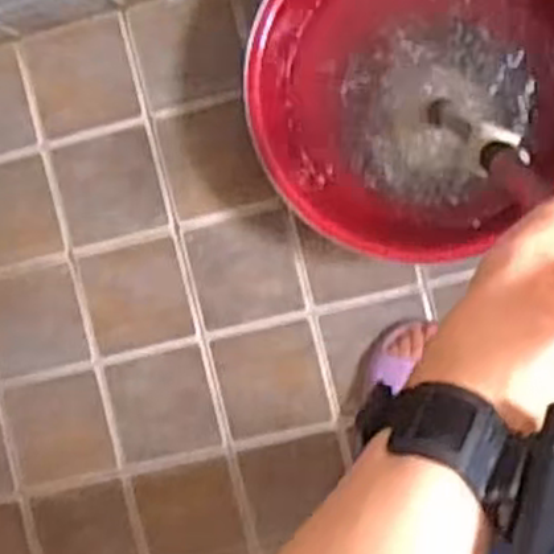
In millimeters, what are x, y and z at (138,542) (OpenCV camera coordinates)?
(-180, 345, 1301)

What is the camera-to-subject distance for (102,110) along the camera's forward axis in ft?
4.141

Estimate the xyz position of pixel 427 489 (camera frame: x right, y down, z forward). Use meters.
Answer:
(0.056, 0.079, 0.369)

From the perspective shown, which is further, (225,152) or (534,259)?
(225,152)

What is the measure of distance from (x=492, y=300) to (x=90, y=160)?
3.026 ft

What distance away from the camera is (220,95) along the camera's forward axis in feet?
4.166

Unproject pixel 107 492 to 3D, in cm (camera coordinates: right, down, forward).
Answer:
(-22.0, 28.1, 130.7)

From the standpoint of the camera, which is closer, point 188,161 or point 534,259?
point 534,259

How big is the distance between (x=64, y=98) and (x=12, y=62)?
76 mm

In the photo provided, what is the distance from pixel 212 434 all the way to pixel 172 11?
0.533m

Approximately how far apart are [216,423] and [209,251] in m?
0.220

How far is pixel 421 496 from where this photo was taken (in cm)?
36.7

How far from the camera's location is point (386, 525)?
1.171ft

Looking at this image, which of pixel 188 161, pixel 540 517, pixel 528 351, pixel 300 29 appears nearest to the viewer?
pixel 540 517

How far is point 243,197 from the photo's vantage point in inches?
50.65

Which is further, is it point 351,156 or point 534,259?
point 351,156

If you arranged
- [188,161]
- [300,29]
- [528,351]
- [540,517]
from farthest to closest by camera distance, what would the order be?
[188,161]
[300,29]
[528,351]
[540,517]

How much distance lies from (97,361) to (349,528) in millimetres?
978

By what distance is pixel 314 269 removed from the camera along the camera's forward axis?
1246mm

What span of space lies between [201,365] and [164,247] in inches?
6.20

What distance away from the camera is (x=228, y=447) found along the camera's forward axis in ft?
4.187

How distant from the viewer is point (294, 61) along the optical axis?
1.168 m

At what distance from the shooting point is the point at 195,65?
49.55 inches
